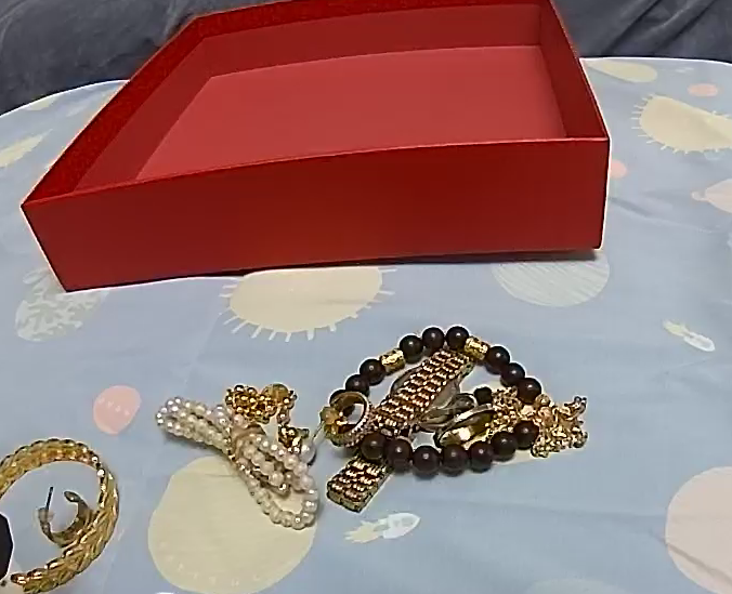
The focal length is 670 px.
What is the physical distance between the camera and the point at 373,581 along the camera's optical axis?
16.7 cm

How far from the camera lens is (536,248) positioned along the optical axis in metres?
0.25

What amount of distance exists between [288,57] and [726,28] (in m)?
0.61

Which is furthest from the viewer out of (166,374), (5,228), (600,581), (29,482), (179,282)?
(5,228)

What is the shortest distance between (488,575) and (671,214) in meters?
0.19

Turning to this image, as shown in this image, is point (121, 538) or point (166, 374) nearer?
point (121, 538)

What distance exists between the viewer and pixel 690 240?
0.841ft

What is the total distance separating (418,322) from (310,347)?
4.0cm

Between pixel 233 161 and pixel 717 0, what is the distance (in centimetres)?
70.1

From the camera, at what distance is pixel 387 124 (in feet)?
1.17

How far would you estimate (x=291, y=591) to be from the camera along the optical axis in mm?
167

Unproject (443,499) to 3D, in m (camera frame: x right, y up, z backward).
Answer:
(0.022, -0.058, -0.184)

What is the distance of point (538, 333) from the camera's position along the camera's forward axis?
228 millimetres

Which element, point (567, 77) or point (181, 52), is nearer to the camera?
point (567, 77)

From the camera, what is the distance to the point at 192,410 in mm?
215

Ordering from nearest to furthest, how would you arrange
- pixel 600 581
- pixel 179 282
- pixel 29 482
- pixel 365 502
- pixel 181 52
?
pixel 600 581, pixel 365 502, pixel 29 482, pixel 179 282, pixel 181 52

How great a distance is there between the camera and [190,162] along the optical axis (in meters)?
0.36

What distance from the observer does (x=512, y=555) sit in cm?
16.6

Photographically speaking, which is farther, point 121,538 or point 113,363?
point 113,363

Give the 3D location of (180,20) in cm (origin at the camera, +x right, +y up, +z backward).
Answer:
(-27.1, 39.6, -86.7)

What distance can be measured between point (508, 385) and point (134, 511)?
0.416 ft

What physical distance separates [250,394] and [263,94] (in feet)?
0.83

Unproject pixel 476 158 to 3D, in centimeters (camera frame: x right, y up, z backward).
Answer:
(3.8, 4.9, -22.9)
